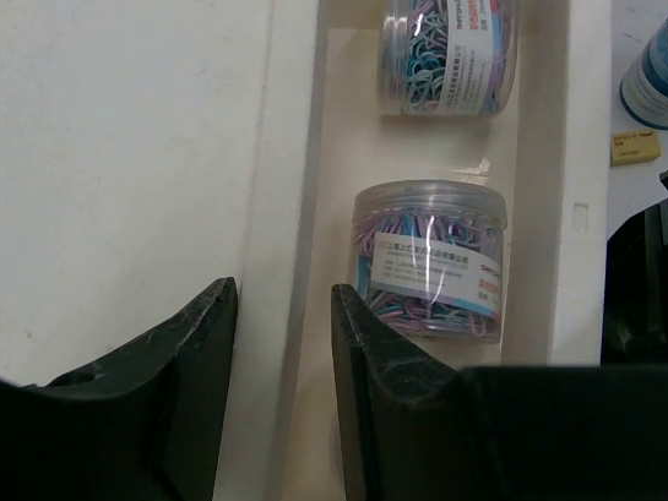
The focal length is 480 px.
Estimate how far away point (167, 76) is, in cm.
17.7
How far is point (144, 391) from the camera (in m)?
0.067
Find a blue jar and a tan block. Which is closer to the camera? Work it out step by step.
Blue jar: pixel (666, 64), depth: about 31.4 cm
Tan block: pixel (636, 145), depth: about 35.3 cm
Comparison: 31.4 < 35.3
Closer: blue jar
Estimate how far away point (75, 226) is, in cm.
16.8
